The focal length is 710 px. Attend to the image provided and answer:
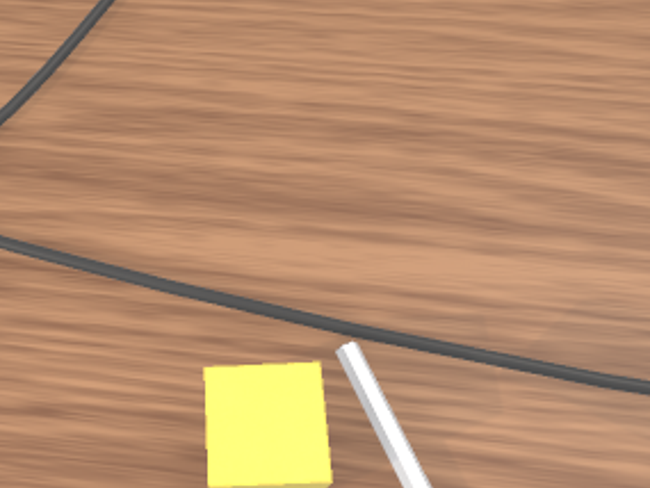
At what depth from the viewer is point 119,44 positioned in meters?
0.265

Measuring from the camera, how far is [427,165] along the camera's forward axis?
0.255 m

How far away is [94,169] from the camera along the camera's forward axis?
0.240 m

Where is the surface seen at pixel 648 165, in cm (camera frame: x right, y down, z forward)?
(10.8, -2.6, 26.4)

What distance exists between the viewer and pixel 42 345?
21.1 cm

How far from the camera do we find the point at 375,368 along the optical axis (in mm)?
220

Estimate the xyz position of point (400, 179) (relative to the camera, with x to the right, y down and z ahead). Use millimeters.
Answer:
(25, -22, 251)

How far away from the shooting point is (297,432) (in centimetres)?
17.9

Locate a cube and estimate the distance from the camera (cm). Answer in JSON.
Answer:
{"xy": [265, 432], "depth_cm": 17.8}

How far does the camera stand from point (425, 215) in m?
0.246

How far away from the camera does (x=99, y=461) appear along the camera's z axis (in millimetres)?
198
